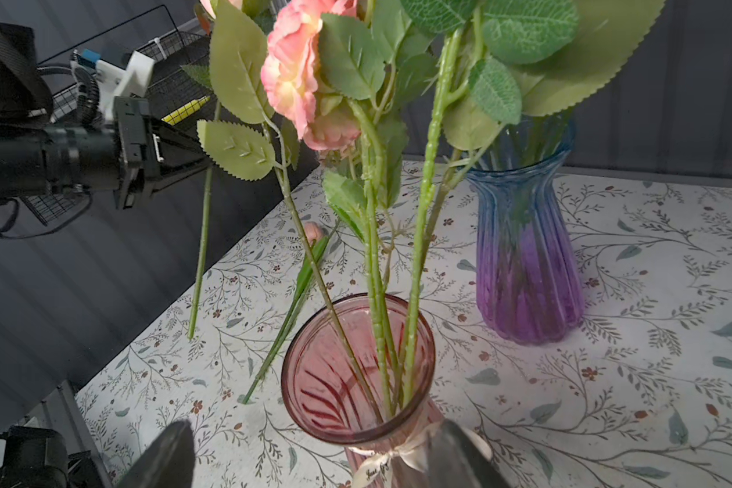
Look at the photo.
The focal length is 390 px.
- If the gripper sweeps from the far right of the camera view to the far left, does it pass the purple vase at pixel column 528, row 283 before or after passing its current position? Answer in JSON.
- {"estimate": "before"}
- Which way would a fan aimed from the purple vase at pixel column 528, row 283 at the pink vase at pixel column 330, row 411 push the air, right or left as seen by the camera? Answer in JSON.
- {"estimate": "left"}
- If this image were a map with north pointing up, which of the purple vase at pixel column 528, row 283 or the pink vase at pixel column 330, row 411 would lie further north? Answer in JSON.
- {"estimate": "the purple vase"}
